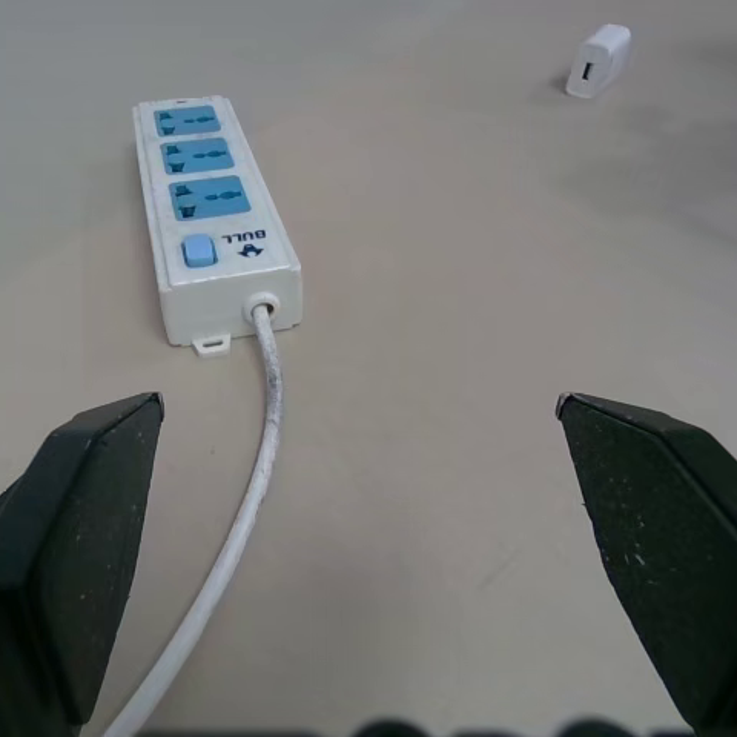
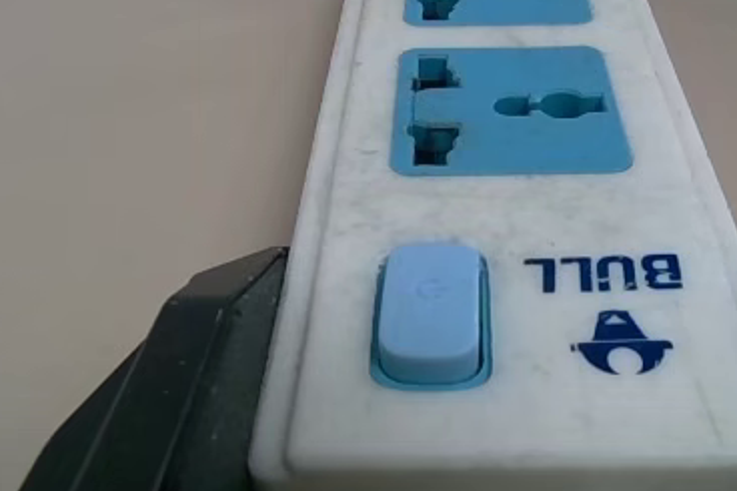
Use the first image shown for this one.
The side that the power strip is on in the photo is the left.
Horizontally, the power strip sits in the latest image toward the right.
